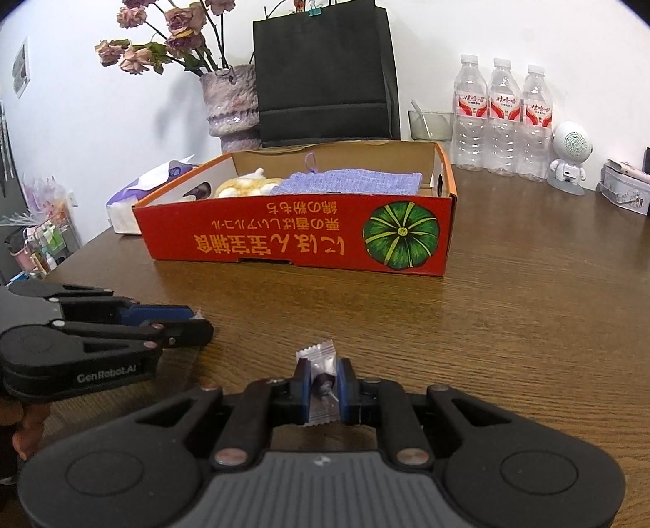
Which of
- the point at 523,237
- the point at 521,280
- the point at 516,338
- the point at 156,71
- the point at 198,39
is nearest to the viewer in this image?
the point at 516,338

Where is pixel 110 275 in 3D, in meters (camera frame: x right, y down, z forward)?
(-0.274, 0.008, 0.327)

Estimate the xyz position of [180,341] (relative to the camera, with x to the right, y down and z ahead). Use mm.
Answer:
(-93, 48, 180)

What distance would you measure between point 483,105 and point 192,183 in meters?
0.50

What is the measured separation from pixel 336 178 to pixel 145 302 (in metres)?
0.23

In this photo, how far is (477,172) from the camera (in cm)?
51.0

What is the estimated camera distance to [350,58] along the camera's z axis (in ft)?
1.46

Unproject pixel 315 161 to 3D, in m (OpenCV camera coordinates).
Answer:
(-0.014, -0.154, 0.450)

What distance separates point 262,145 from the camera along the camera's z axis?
587 mm

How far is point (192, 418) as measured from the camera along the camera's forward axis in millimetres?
65

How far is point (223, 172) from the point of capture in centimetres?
46.3

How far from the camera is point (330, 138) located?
1.764ft

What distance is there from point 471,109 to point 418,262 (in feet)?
1.30

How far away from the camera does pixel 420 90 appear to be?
0.53m

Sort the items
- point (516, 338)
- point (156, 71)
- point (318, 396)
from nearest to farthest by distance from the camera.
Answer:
point (318, 396)
point (516, 338)
point (156, 71)

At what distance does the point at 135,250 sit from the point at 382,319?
0.36 m

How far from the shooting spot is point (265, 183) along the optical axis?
0.34m

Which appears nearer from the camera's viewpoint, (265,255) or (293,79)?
(265,255)

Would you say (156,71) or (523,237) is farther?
(156,71)

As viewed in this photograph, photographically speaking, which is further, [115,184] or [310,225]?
[115,184]

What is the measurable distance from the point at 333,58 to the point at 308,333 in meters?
0.48

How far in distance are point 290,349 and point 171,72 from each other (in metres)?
0.89

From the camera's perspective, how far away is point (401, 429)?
0.209 feet
